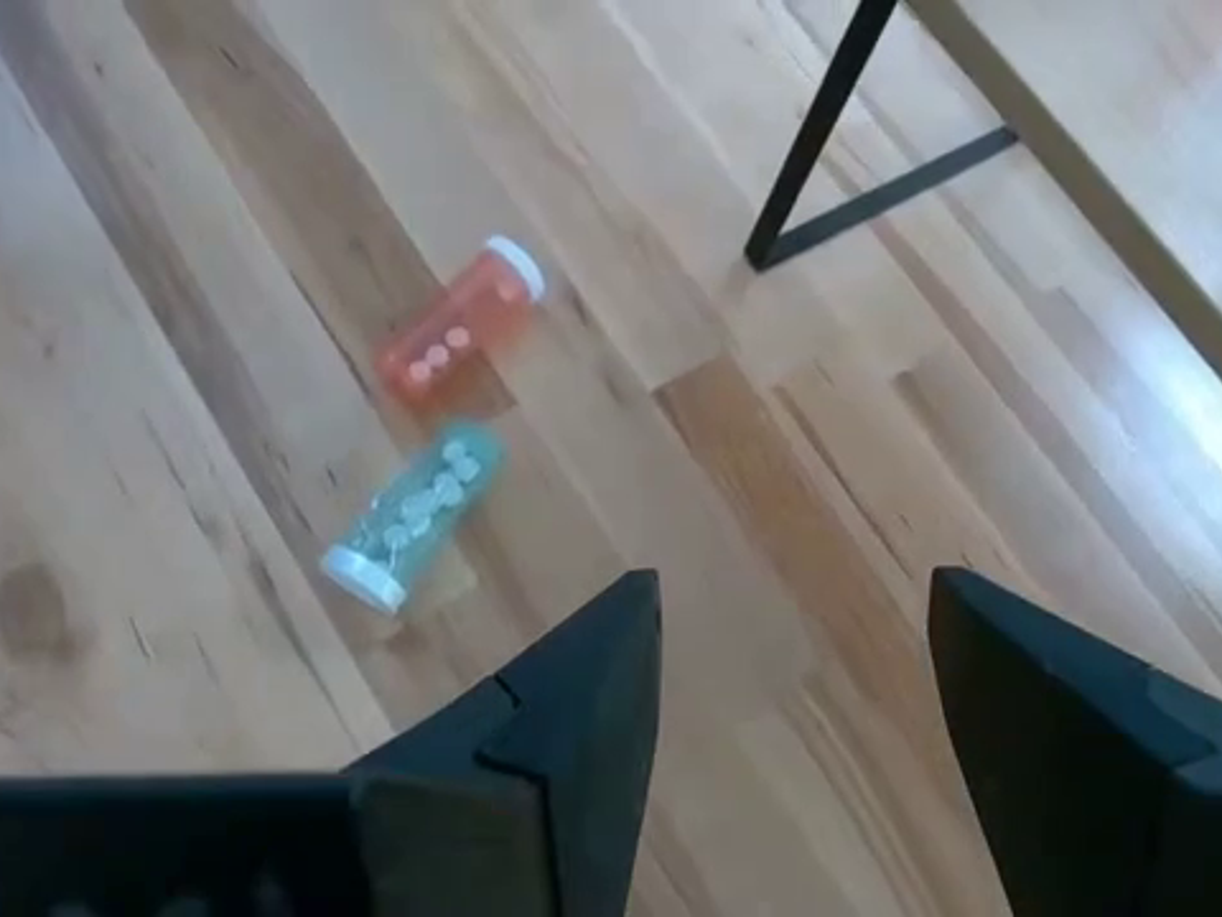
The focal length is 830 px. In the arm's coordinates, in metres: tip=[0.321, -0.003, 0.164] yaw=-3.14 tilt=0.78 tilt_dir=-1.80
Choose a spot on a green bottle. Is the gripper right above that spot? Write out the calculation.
Green bottle: at (413, 518)
Spot straight below the gripper: (644, 724)
Offset right in the image: about -0.078 m
Offset up in the image: about 0.059 m
Image right, in the arm's axes = (cos(yaw), sin(yaw)) = (cos(-3.14), sin(-3.14)) = (-1.000, -0.002)
Image up, in the arm's axes = (-sin(yaw), cos(yaw)) = (0.002, -1.000)
Move = offset right * image right + offset up * image up = -0.078 * (-1.000, -0.002) + 0.059 * (0.002, -1.000) = (0.078, -0.059) m
New position = tip + move = (0.321, -0.003) + (0.078, -0.059) = (0.399, -0.062) m
Length of the move = sqrt(0.078^2 + (-0.059)^2) = 0.098 m
Lined up (within 0.02 m)? 0.098 >= 0.02, so no
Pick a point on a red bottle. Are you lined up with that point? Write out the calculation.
Red bottle: at (464, 327)
Spot straight below the gripper: (644, 724)
Offset right in the image: about -0.074 m
Offset up in the image: about 0.137 m
Image right, in the arm's axes = (cos(yaw), sin(yaw)) = (cos(-3.14), sin(-3.14)) = (-1.000, -0.002)
Image up, in the arm's axes = (-sin(yaw), cos(yaw)) = (0.002, -1.000)
Move = offset right * image right + offset up * image up = -0.074 * (-1.000, -0.002) + 0.137 * (0.002, -1.000) = (0.074, -0.137) m
New position = tip + move = (0.321, -0.003) + (0.074, -0.137) = (0.395, -0.140) m
Length of the move = sqrt(0.074^2 + (-0.137)^2) = 0.156 m
Lined up (within 0.02 m)? 0.156 >= 0.02, so no
